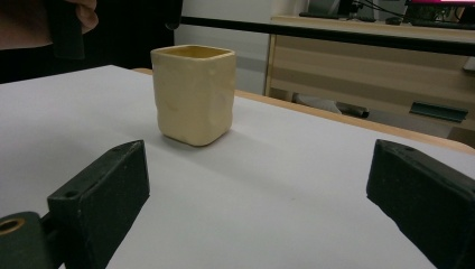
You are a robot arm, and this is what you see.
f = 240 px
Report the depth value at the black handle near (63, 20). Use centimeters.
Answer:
21.3
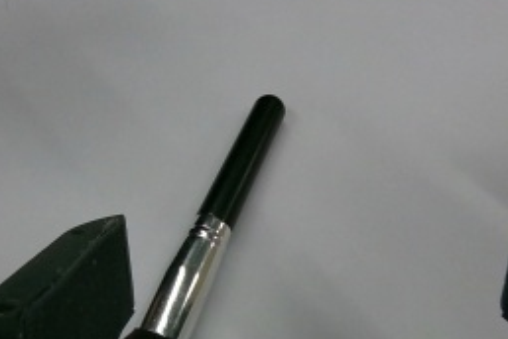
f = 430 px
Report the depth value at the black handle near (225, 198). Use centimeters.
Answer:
18.0
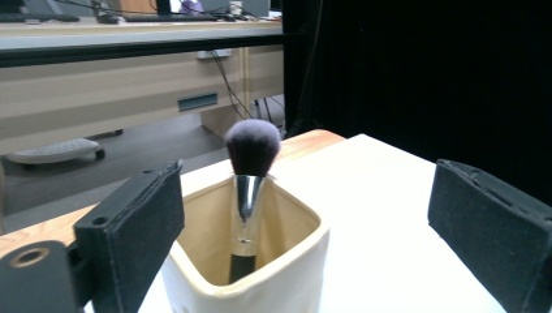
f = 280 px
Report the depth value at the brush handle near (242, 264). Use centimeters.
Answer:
18.4
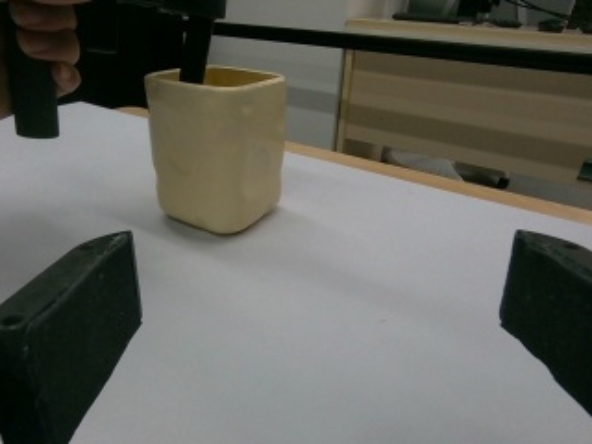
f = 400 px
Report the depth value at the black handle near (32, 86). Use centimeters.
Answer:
23.4
